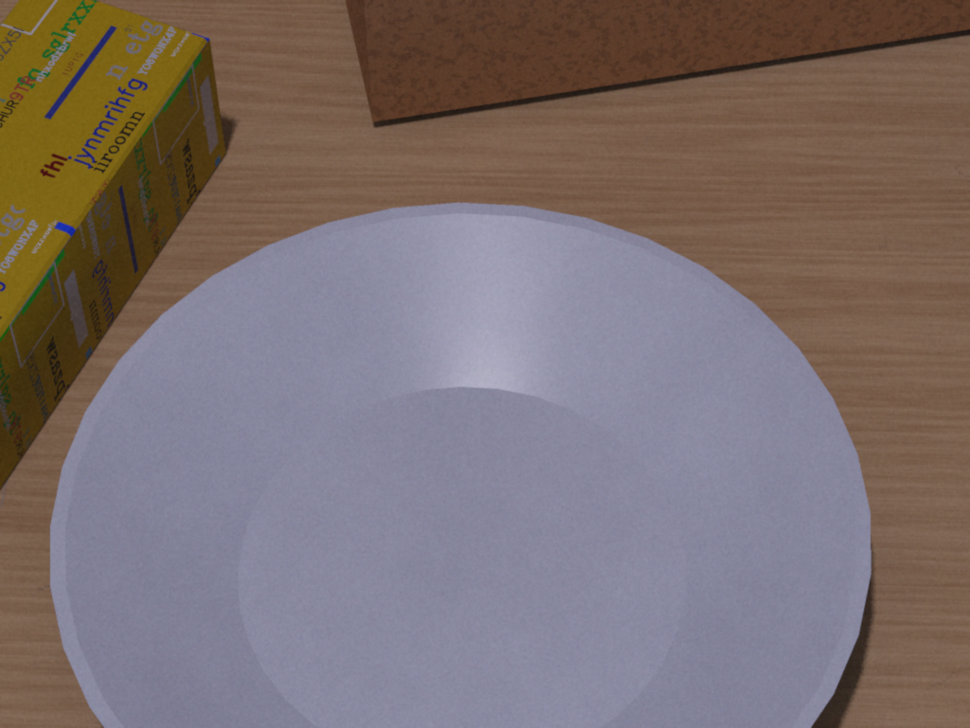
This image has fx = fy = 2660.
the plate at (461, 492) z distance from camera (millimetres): 548
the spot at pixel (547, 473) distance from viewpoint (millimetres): 551
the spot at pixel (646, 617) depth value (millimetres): 530
